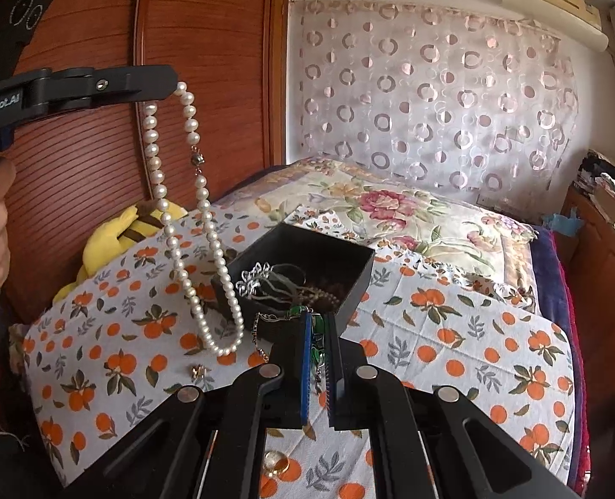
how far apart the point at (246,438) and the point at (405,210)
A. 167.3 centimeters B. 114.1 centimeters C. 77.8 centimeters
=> B
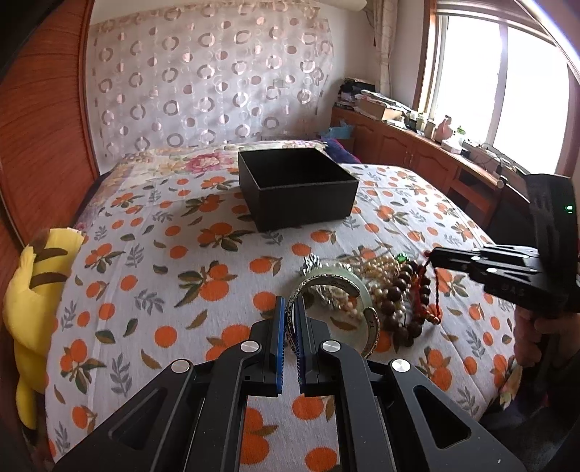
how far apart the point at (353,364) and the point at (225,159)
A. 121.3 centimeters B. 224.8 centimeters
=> A
